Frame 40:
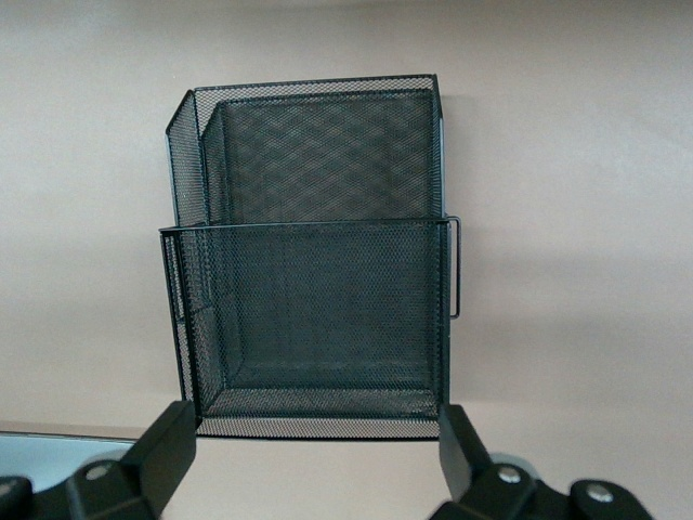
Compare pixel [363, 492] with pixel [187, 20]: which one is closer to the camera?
pixel [187, 20]
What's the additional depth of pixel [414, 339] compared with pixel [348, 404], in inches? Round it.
3
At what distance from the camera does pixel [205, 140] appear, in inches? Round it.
18
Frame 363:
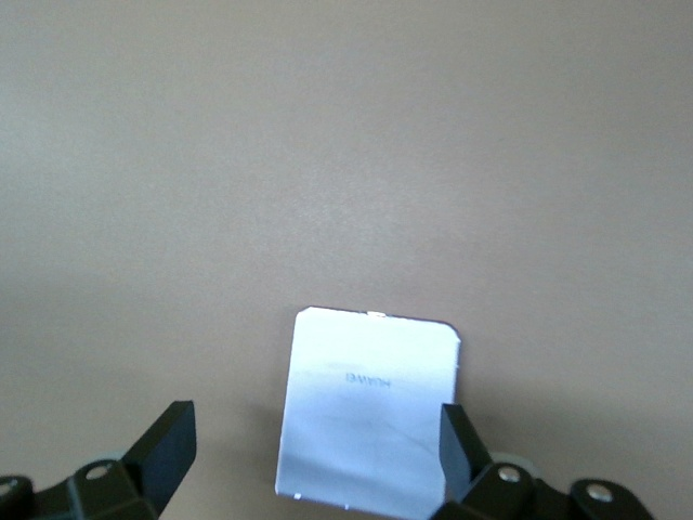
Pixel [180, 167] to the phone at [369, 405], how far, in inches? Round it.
6
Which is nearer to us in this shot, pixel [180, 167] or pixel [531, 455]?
pixel [531, 455]
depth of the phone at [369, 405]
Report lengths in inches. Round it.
8
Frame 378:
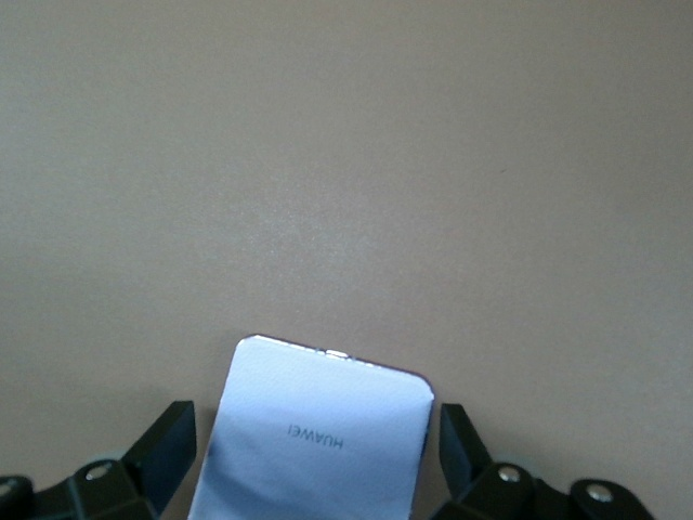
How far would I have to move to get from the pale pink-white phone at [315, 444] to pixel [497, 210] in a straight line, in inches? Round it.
5
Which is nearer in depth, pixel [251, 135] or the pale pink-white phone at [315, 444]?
pale pink-white phone at [315, 444]
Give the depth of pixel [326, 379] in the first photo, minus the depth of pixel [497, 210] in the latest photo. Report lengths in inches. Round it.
13
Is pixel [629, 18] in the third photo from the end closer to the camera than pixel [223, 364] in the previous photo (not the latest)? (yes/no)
No
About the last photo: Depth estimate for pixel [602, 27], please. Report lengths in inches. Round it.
8
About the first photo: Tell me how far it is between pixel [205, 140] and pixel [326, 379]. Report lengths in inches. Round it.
12
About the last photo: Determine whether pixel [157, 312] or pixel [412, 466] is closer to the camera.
pixel [412, 466]
